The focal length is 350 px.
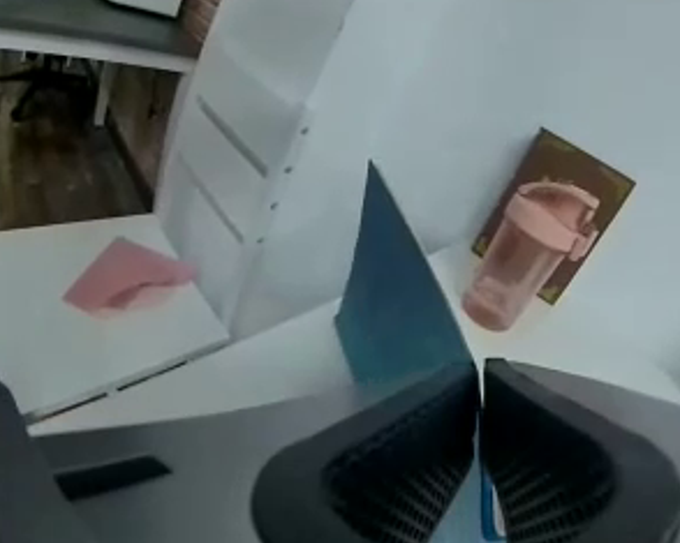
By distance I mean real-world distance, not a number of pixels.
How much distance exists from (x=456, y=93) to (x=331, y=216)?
325 millimetres

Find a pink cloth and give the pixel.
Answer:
(126, 276)

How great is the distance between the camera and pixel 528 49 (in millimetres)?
405

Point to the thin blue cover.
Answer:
(392,292)

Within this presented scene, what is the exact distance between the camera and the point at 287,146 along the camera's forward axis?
0.496m

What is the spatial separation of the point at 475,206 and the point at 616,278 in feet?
0.841

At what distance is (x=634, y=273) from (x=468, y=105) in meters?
0.384

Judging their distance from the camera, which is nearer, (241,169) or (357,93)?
(357,93)

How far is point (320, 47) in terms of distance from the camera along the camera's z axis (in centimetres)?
44.9

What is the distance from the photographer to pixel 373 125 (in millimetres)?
593

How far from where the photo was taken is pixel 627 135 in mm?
344

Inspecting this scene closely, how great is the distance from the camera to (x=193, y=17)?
103.5cm

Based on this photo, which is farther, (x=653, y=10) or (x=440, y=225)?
(x=440, y=225)

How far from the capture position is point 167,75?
1135 millimetres

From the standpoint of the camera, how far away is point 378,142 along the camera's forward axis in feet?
2.072

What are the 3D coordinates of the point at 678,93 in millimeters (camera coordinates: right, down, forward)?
(442, -228, 276)

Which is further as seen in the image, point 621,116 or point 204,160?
point 204,160

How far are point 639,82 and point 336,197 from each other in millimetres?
548

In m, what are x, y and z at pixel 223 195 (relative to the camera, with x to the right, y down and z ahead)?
(-0.206, -0.125, 0.630)
